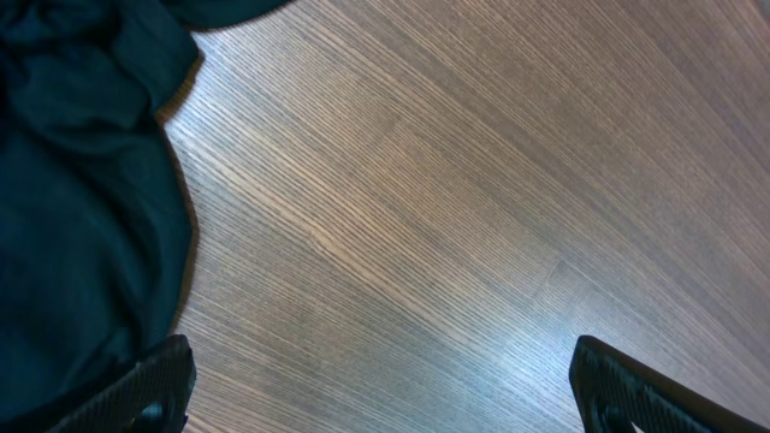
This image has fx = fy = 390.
Prompt: how much sideways and how much vertical for the gripper to target the dark cloth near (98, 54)
Roughly is fine. Answer in a sentence.
Response: Shift 0.14 meters left and 0.06 meters up.

Prompt: Still short of the dark cloth after the jaws advance 0.07 meters straight ahead?
Response: yes

